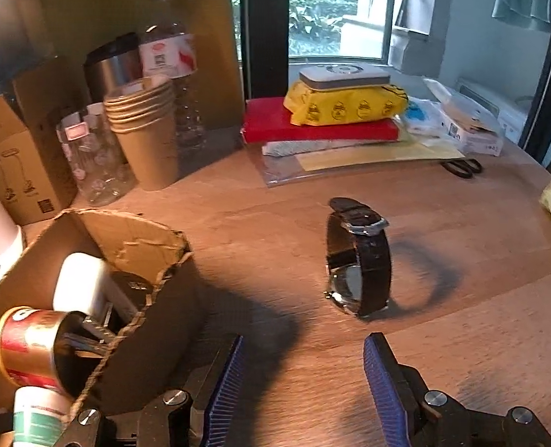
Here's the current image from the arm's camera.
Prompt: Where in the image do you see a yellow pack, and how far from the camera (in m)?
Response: <343, 110>, 0.31 meters

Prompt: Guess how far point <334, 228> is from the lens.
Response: 0.20 meters.

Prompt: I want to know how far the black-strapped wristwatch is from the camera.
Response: 0.16 meters.

